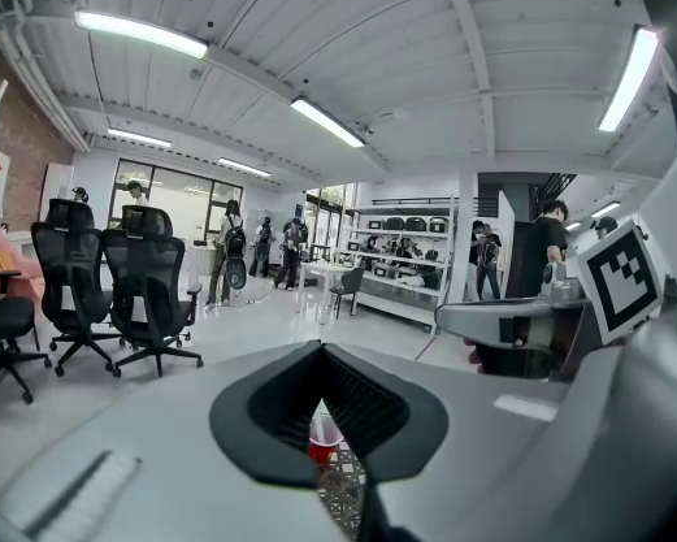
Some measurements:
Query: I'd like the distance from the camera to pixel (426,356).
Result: Approx. 210 centimeters
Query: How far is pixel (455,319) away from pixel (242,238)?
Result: Approx. 275 centimeters
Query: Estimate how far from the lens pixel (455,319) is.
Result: Approx. 16 centimeters
